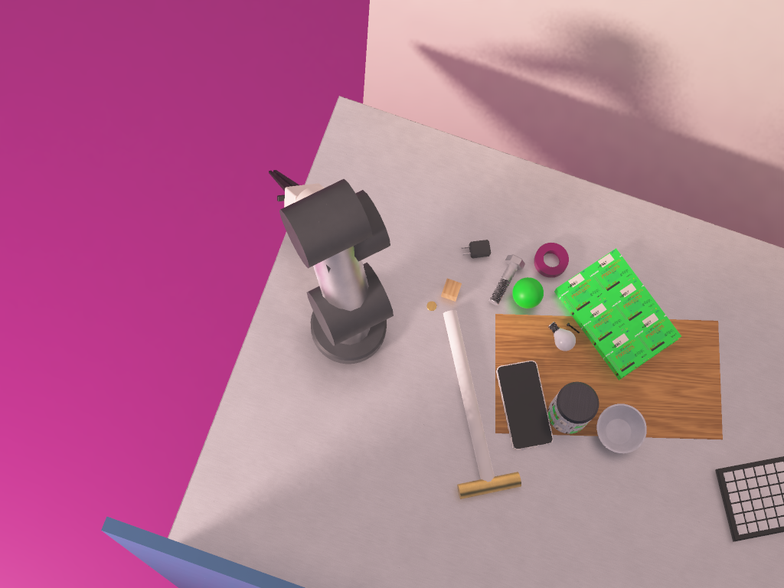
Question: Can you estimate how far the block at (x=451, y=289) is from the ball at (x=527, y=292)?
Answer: 0.14 metres

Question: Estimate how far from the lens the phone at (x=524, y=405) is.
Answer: 2.68 metres

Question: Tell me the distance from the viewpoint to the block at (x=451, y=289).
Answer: 2.71 metres

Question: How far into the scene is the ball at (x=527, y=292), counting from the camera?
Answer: 2.68 metres

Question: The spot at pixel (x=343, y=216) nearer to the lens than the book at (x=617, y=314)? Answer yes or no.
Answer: yes

